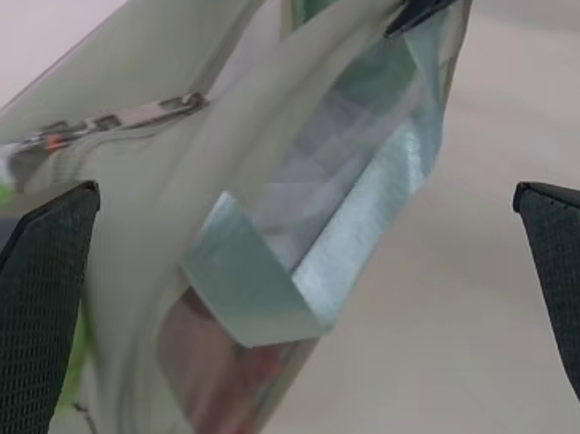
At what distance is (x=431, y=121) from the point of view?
0.794ft

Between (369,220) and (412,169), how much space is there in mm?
30

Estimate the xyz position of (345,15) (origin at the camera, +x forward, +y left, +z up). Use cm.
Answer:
(18.5, -1.7, 6.1)

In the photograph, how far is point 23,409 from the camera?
0.237 ft

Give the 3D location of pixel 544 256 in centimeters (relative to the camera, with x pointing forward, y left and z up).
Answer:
(9.8, -3.8, -0.6)

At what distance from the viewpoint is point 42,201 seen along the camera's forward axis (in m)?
0.085

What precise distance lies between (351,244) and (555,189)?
13.0 cm

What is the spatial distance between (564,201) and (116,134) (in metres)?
0.105

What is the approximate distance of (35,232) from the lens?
3.00 inches

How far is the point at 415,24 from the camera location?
209 millimetres

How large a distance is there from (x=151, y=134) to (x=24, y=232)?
0.272ft

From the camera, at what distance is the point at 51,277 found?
8.1 cm

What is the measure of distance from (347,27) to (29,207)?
0.129 meters

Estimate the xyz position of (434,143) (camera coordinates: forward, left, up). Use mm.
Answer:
(249, -57, 29)

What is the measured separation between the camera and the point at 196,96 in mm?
175

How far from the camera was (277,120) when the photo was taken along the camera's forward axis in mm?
162

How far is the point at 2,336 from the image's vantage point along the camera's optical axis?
67 mm

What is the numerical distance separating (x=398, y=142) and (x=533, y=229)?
13.8 centimetres
